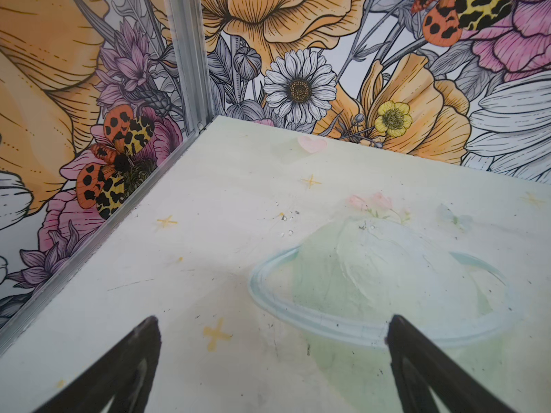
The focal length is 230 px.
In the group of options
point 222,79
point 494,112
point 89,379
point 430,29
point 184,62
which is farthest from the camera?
point 222,79

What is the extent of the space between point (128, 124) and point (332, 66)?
312 millimetres

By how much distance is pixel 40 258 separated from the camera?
247 millimetres

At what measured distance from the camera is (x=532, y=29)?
0.876 feet

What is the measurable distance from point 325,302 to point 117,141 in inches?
12.45

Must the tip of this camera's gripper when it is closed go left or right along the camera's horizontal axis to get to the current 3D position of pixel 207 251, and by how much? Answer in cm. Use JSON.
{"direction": "left", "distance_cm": 7.3}

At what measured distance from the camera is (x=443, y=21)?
28.9cm

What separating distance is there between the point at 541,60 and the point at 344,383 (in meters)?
0.42

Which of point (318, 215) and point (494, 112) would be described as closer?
point (318, 215)

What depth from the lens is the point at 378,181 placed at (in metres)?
0.34

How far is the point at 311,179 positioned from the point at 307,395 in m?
0.23

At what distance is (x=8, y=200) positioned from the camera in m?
0.21

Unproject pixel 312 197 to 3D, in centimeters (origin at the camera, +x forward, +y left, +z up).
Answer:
(30.9, -5.0, 1.2)

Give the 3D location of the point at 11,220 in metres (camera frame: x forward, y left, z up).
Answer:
(0.218, 0.245, -0.012)

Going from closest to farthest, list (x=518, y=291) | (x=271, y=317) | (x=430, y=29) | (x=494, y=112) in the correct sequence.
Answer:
(x=271, y=317) < (x=518, y=291) < (x=430, y=29) < (x=494, y=112)

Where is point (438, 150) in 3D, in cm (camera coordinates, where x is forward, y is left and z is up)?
(37.9, -27.1, 8.7)

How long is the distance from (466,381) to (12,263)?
1.128 feet

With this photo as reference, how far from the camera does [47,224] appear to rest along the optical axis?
247mm

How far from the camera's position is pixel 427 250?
0.862 ft

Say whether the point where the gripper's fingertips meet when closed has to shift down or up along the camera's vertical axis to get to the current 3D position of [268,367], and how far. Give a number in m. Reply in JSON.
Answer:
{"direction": "down", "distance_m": 0.069}

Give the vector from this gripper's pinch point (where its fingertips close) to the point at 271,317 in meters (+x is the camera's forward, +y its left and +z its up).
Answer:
(0.111, 0.004, -0.044)

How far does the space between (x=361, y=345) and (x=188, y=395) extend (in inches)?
5.45

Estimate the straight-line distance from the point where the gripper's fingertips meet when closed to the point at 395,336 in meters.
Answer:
0.05

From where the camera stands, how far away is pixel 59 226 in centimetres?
25.9

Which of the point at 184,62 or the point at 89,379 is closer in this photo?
the point at 89,379

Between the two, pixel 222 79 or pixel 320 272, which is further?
pixel 222 79

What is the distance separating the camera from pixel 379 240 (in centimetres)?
26.9
